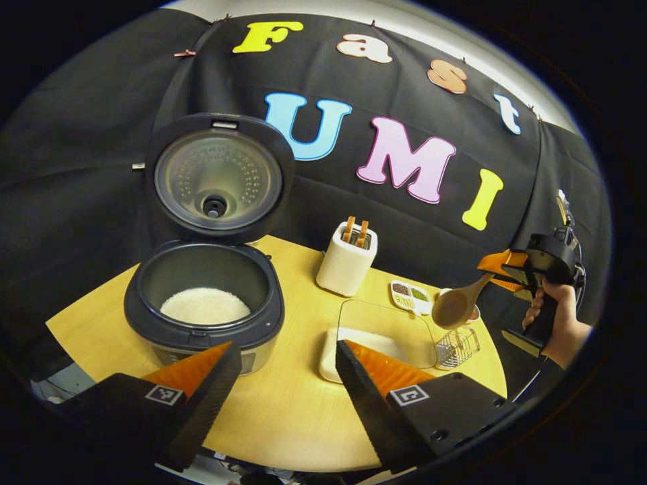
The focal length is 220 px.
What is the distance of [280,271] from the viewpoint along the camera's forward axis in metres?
0.610

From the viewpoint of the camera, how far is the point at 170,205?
0.935 ft

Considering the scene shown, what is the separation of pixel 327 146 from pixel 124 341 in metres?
0.877

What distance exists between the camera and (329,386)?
0.300 metres

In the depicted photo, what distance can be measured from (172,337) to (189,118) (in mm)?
296

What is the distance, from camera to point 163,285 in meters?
0.278

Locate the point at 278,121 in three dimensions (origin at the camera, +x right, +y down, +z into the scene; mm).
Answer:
(-155, -537, 703)

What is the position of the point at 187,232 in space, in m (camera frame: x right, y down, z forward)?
(-0.240, -0.021, 0.327)

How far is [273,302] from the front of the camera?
28.1 centimetres

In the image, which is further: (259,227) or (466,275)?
(466,275)

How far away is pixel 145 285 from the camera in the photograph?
21.4 cm

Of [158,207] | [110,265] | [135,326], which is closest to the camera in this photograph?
[135,326]

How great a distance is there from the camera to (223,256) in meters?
0.358

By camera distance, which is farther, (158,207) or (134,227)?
(134,227)

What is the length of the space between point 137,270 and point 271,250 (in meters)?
0.499

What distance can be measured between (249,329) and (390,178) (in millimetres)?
747

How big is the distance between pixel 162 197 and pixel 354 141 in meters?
0.686

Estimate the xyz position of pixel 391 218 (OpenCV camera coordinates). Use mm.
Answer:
(269, -106, 815)

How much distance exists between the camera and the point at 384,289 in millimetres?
682

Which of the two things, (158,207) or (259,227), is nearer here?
(158,207)

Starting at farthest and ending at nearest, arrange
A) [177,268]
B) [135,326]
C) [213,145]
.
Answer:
[177,268]
[213,145]
[135,326]

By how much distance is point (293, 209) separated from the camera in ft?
2.743

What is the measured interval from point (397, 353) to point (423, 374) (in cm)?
38.9
